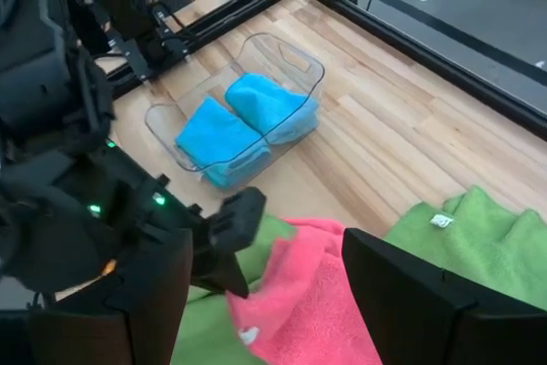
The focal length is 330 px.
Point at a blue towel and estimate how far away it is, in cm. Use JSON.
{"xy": [275, 110], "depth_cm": 52.0}
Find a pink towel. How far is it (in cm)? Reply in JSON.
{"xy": [299, 320], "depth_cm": 38.5}
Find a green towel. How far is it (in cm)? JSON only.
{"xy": [497, 246], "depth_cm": 37.8}
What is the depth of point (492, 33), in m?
1.64
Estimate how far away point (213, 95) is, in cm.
65.2
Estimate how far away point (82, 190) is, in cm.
20.1
